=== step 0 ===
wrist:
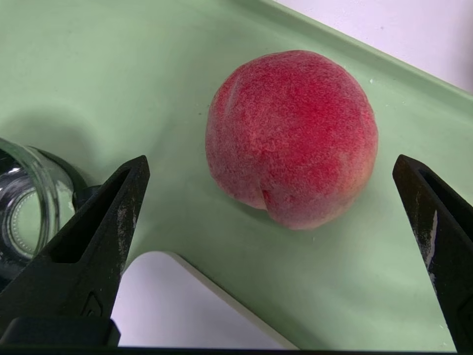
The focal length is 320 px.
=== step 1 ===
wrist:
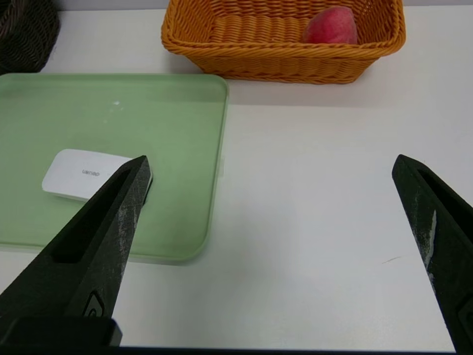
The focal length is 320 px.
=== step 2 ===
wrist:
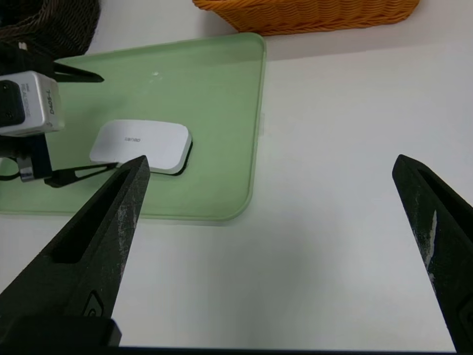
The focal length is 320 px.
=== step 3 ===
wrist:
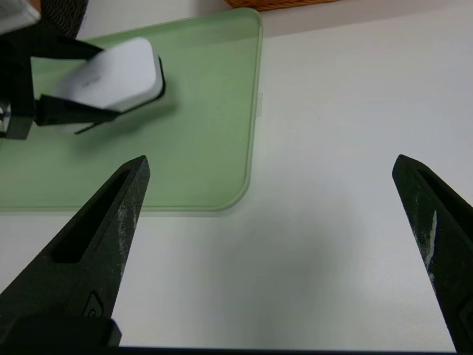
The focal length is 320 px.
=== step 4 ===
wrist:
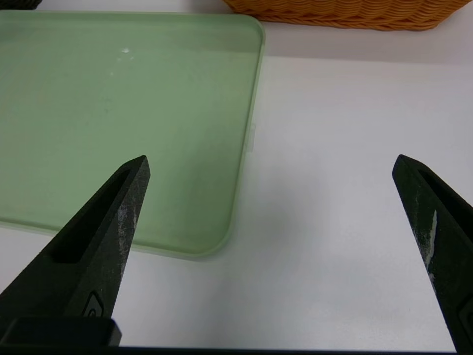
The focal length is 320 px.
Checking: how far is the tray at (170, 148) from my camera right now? 32.9cm
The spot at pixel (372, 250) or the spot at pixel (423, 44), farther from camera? the spot at pixel (423, 44)
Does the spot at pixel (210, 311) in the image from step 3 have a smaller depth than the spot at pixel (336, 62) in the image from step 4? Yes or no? yes
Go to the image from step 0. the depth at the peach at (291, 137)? 10.6cm
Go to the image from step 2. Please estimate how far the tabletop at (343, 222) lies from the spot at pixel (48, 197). 37.2cm
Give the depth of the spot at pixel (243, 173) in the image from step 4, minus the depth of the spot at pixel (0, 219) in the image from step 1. -9.2cm
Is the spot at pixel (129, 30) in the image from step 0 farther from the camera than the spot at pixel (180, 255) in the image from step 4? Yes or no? no
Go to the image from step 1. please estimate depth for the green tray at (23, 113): 47.9cm
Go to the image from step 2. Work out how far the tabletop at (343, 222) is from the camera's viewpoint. 31.0cm
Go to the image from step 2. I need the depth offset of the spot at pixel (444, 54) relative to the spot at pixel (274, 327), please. 6.8cm
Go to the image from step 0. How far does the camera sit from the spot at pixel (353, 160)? 11.3cm
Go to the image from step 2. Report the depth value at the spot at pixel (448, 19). 37.4cm
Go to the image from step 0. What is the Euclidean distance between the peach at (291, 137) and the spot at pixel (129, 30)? 14.2cm
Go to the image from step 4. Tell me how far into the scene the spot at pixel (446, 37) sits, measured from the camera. 32.1cm
